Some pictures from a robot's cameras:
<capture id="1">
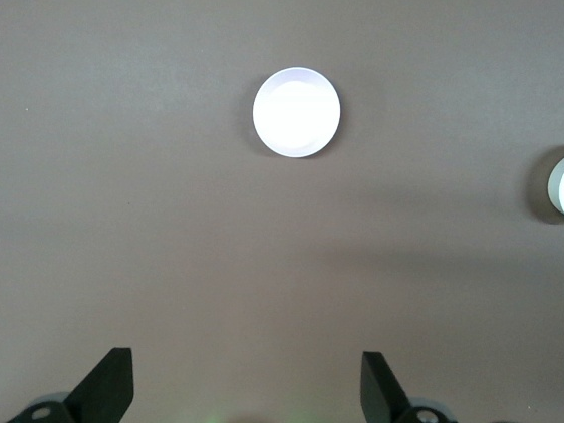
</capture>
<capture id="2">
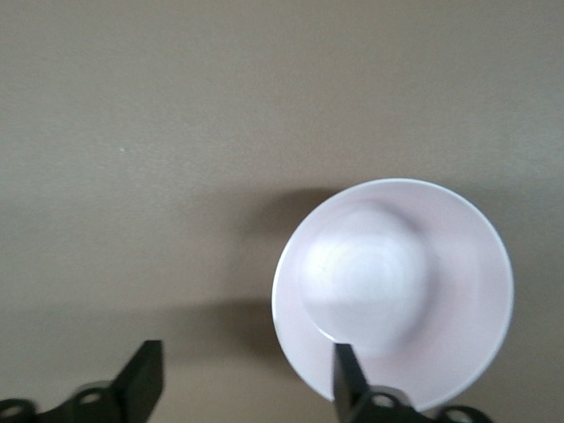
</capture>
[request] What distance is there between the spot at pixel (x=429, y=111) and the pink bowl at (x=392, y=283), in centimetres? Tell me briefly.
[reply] Somewhere around 10.5 centimeters.
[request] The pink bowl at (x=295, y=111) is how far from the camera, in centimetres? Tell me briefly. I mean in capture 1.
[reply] Somewhere near 58.0 centimeters.
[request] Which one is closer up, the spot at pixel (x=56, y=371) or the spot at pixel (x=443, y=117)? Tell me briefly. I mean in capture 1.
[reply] That's the spot at pixel (x=443, y=117).
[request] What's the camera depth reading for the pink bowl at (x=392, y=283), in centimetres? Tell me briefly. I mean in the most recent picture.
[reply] Maybe 23.7 centimeters.
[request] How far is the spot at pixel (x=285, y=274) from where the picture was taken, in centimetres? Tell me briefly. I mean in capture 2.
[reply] I'd say 21.5 centimeters.
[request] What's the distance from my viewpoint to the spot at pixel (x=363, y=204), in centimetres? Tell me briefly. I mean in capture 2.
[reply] Close to 22.9 centimeters.
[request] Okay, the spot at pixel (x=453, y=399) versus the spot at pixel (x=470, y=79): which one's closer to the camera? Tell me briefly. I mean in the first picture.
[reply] It looks like the spot at pixel (x=470, y=79) is nearer.
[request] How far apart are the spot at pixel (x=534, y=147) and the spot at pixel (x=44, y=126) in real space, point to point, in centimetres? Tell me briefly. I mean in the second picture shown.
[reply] The distance is about 29.2 centimeters.
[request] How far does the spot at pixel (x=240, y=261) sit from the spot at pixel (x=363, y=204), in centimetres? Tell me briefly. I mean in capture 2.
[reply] Best guess: 8.1 centimeters.
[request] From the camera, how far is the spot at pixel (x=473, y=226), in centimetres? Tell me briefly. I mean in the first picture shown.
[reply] 60.5 centimeters from the camera.
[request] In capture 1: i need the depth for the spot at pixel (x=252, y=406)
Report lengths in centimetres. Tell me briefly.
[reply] The depth is 68.4 centimeters.
